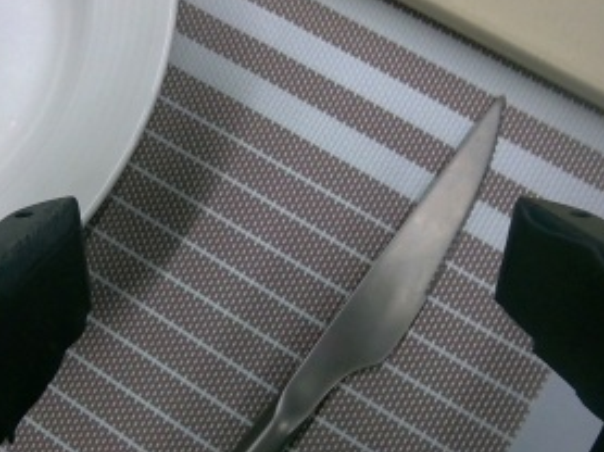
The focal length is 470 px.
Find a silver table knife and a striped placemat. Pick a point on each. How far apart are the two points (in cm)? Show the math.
Silver table knife: at (407, 268), depth ≈ 15.5 cm
Striped placemat: at (257, 192), depth ≈ 16.2 cm
Offset in the image plane ≈ 5.6 cm
Depth offset = 16.2 - 15.5 = 0.7 cm
Distance = √(offset in the image plane² + depth offset²) = √(5.6² + 0.7²) = 5.6 cm
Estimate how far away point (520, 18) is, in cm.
15.9
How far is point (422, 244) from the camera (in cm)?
15.5
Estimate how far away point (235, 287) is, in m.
0.16
